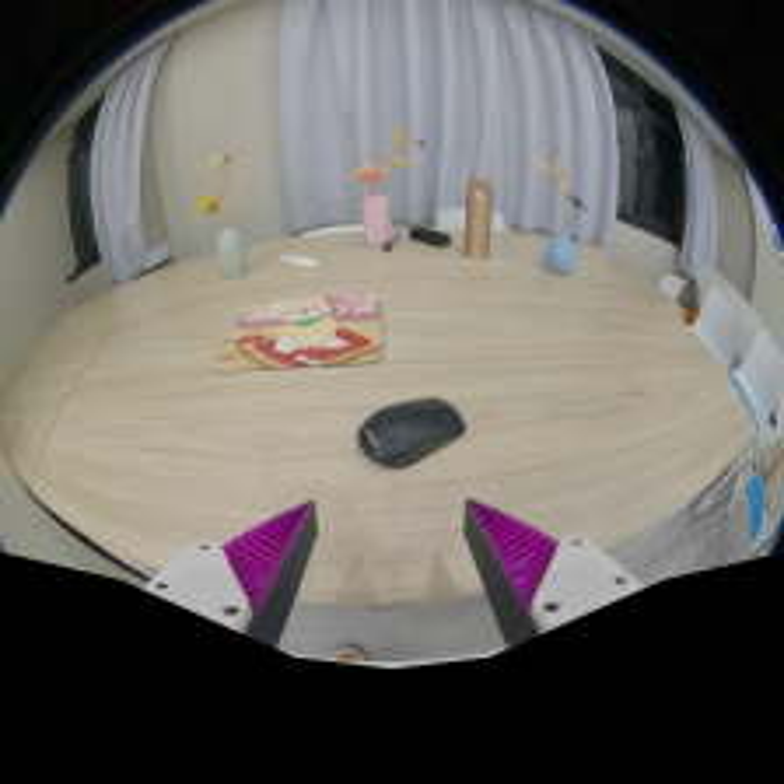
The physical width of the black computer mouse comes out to 6 centimetres.
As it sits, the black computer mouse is 3 centimetres tall.
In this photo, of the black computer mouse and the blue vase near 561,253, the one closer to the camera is the black computer mouse.
